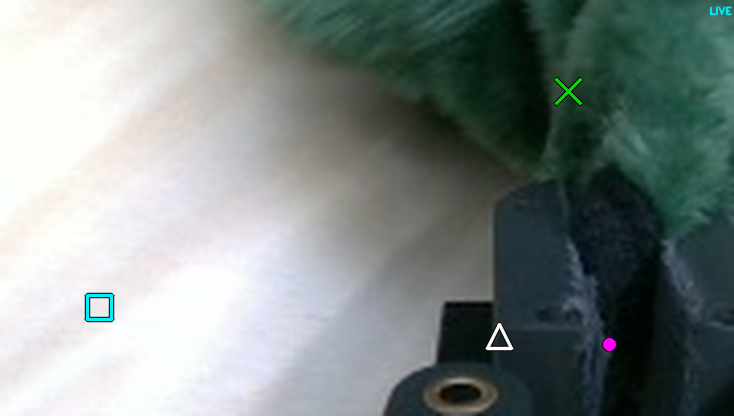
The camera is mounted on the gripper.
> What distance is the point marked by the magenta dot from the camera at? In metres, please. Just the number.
0.090
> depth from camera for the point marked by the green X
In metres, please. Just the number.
0.098
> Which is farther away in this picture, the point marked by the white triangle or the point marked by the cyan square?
point marked by the cyan square
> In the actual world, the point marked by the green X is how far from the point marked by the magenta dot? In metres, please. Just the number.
0.029
